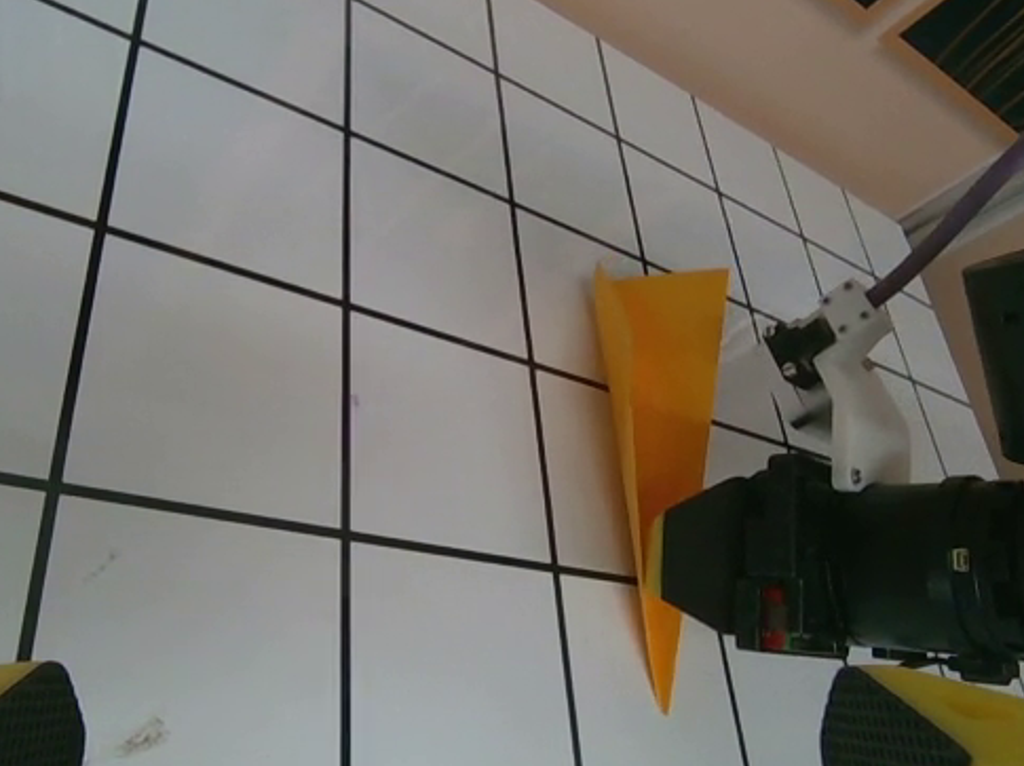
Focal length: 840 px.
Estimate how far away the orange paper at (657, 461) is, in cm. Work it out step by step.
Actual size ≈ 20.6 cm
Edge pixels: (654, 695), (661, 275)
Apparent size = √((661 − 654)² + (695 − 275)²) = 420 px
Distance from the camera = focal length × actual size ÷ apparent size = 840 × 20.6 ÷ 420 = 41.2 cm
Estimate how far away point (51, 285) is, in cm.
27.7
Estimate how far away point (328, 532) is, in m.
0.297
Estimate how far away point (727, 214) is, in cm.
58.7
